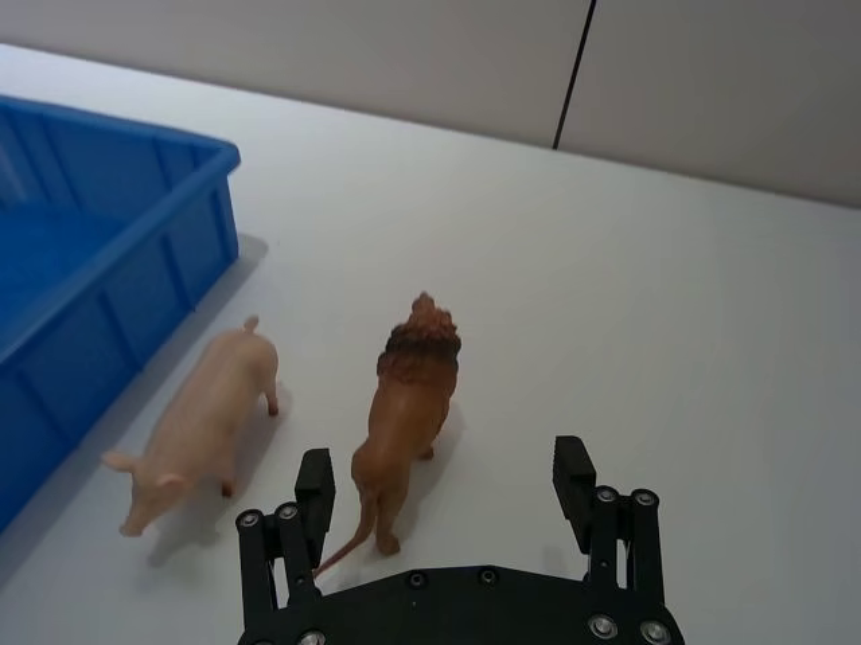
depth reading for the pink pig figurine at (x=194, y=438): 19.4cm
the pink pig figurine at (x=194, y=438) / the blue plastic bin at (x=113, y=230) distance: 21.3cm
